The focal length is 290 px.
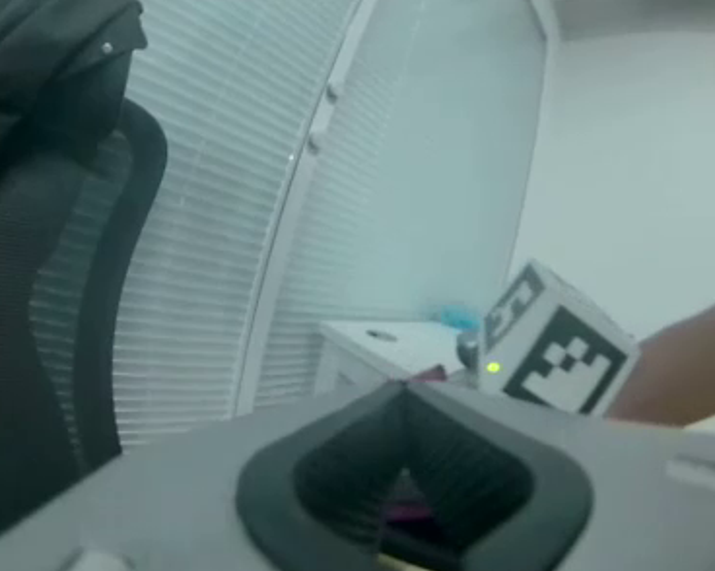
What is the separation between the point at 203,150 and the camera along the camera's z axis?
0.411 m

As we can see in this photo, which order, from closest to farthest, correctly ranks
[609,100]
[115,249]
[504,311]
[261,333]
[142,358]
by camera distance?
[504,311]
[115,249]
[142,358]
[261,333]
[609,100]

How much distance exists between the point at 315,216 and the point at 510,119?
99.0cm

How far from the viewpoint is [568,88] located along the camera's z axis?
116.7 centimetres

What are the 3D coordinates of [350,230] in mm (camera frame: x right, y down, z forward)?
(-16, -121, 633)

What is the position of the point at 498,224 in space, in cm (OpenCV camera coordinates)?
(56.8, -23.7, 107.8)

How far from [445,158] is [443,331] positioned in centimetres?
50.5

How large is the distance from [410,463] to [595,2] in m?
2.676

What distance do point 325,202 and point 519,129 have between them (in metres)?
1.060

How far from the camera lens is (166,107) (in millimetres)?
356

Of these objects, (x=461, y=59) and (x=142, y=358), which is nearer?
(x=142, y=358)

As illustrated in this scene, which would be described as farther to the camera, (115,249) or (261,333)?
(261,333)

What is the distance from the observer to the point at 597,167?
41.36 inches

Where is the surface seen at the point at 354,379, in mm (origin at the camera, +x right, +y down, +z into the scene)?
(-6, 170, 527)

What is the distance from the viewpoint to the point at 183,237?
43.3cm

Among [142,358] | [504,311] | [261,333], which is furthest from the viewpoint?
[261,333]

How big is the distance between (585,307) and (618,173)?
58.32 inches

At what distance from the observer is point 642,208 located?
2.976 ft

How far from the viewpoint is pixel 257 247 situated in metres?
0.515

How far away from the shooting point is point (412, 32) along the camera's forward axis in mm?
584

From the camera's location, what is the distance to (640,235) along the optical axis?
0.910 meters

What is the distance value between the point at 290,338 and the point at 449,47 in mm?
928

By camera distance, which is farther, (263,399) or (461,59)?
(461,59)
